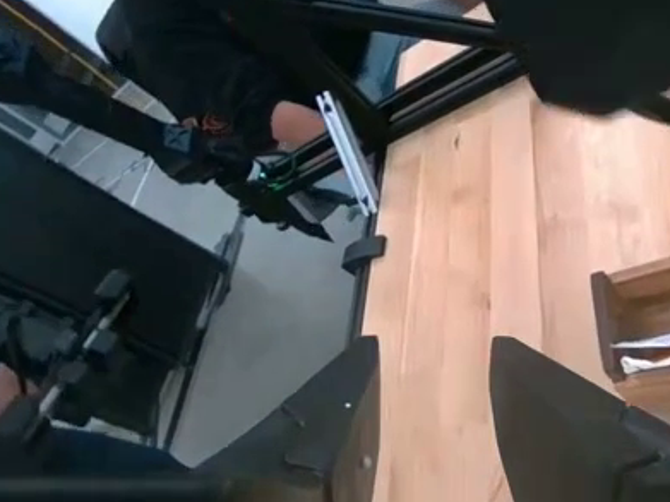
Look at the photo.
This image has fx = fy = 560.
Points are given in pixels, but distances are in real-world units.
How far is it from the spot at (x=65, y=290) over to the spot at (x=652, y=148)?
220 cm.
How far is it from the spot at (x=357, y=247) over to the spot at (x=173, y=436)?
195 cm.
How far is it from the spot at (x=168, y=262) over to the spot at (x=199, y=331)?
33 cm.
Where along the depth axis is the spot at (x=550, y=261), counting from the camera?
44 cm.
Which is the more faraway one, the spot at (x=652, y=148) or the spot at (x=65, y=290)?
The spot at (x=65, y=290).
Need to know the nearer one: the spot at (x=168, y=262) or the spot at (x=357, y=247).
The spot at (x=357, y=247).
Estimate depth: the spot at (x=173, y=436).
230 cm.
